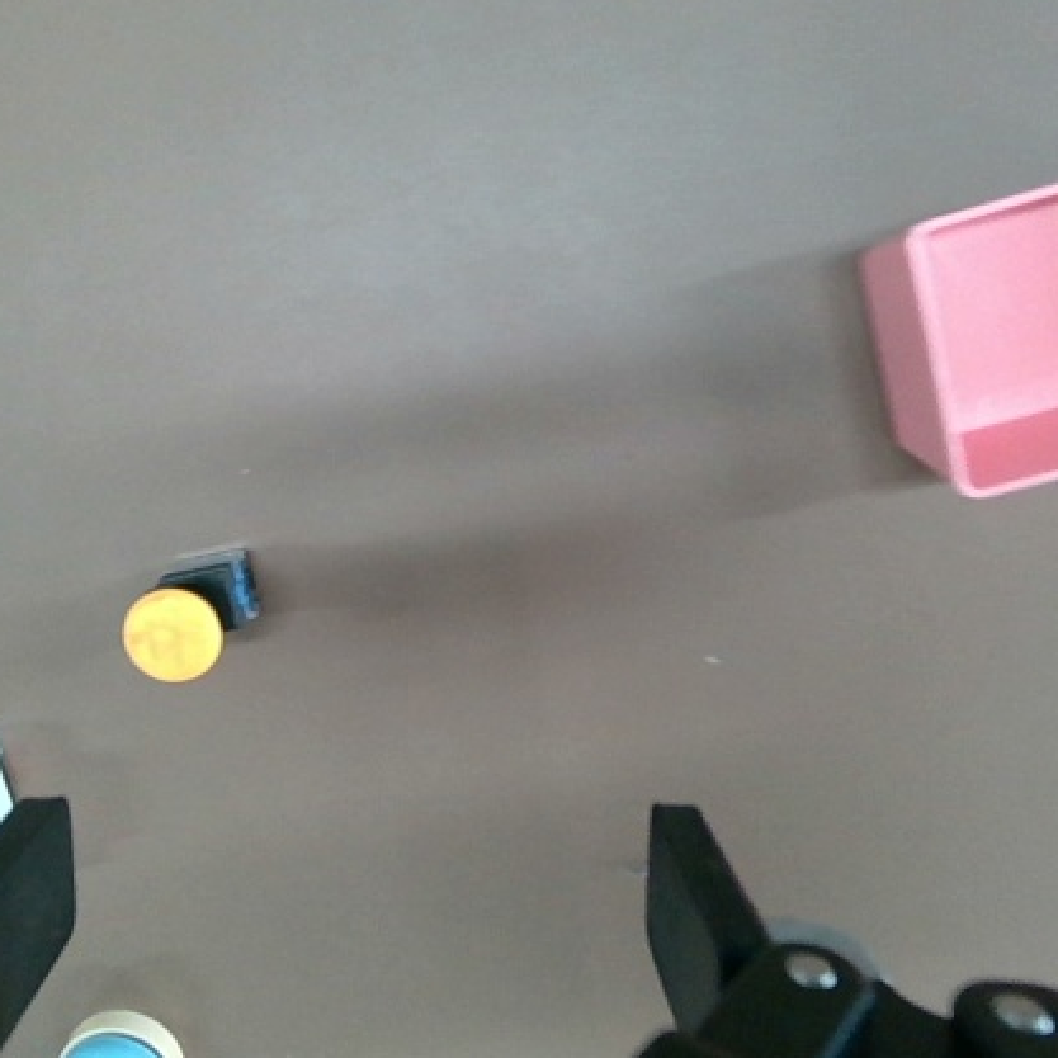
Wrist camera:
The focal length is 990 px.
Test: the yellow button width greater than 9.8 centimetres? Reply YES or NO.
NO

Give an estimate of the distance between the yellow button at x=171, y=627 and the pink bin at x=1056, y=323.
41.2 centimetres

